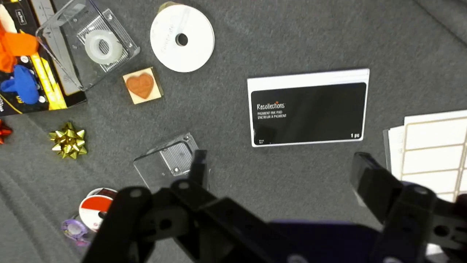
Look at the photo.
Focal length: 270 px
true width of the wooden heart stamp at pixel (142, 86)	4.0cm
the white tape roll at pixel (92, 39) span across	5.9cm
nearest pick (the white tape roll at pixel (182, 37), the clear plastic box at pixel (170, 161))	the white tape roll
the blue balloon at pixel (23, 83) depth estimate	40.9cm
